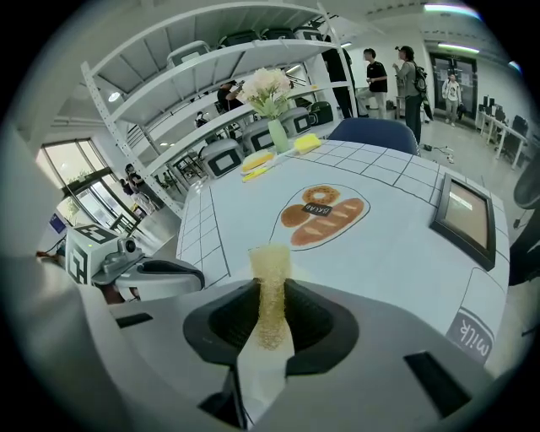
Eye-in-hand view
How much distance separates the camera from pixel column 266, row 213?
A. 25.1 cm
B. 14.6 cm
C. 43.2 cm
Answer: A
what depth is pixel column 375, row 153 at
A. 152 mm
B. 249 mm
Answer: B
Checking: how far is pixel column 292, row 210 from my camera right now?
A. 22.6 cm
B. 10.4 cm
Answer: A
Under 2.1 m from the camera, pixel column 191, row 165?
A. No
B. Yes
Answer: A
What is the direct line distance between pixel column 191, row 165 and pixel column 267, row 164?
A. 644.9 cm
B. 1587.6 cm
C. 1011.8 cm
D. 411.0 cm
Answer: D
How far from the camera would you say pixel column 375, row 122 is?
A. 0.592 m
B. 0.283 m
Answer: B
